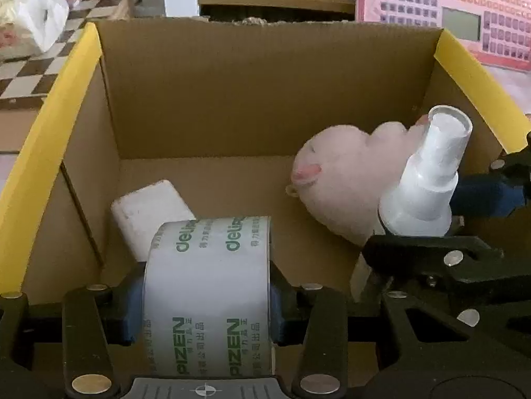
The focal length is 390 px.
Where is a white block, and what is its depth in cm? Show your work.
Pixel: (151, 215)
Edges: (121, 236), (182, 199)
Apparent size = √((182 - 121)² + (236 - 199)²) = 71 px
Physical size ≈ 4.3 cm
Distance from the camera = focal length × physical size / apparent size = 390 × 4.3 / 71 = 23.6 cm
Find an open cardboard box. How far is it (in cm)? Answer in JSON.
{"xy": [258, 86], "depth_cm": 25.5}
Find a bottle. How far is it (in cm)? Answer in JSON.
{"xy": [422, 180], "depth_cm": 12.7}
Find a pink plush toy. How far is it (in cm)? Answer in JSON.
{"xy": [342, 180], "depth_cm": 21.3}
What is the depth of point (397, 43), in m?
0.224
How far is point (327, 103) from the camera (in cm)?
26.1
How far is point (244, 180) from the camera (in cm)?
28.3
